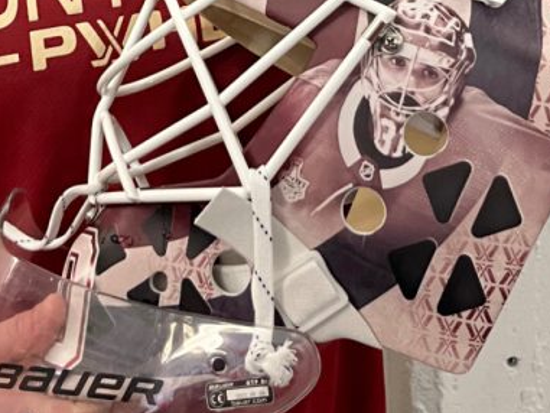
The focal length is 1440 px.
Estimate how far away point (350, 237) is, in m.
0.728
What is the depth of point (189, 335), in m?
0.717
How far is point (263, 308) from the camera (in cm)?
72.0
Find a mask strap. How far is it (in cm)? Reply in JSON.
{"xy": [266, 289], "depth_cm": 72.0}
